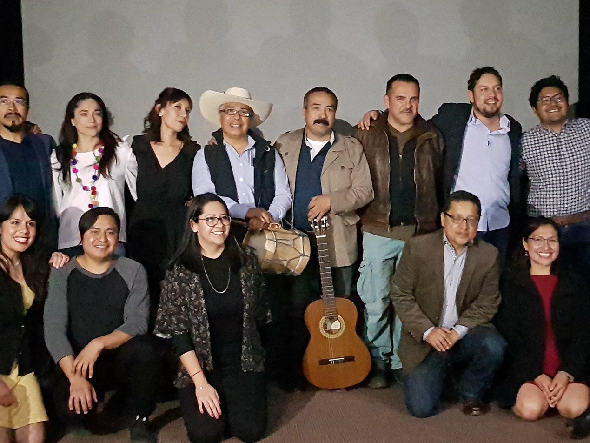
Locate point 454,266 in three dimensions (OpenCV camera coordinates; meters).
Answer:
(0.67, 0.19, 3.14)

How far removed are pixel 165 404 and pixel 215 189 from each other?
96 centimetres

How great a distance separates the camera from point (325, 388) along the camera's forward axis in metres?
3.40

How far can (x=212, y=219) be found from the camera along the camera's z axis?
2909 mm

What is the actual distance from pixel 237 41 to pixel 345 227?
1489mm

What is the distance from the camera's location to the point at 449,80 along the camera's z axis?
4435mm

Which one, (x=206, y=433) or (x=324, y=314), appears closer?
(x=206, y=433)

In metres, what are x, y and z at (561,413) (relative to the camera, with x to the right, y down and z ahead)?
(1.06, 0.76, 2.93)

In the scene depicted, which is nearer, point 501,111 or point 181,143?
point 181,143

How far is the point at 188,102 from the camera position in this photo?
3.45 m

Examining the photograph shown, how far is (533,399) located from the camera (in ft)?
9.57

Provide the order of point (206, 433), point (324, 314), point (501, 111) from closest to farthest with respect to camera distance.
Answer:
point (206, 433), point (324, 314), point (501, 111)

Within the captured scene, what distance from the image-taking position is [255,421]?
9.32 feet

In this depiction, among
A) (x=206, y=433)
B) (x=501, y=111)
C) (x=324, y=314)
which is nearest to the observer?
(x=206, y=433)

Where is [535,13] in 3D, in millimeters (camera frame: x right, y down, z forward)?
(1441, -1246, 4428)

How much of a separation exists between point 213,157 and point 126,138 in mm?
680

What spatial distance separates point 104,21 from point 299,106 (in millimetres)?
1195

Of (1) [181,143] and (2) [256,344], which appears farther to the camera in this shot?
(1) [181,143]

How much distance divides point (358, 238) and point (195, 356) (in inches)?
45.4

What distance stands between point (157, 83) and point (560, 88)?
2.22 meters

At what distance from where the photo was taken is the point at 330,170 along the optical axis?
11.3 feet

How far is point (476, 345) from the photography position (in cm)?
306

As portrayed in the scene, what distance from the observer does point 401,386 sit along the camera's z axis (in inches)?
135
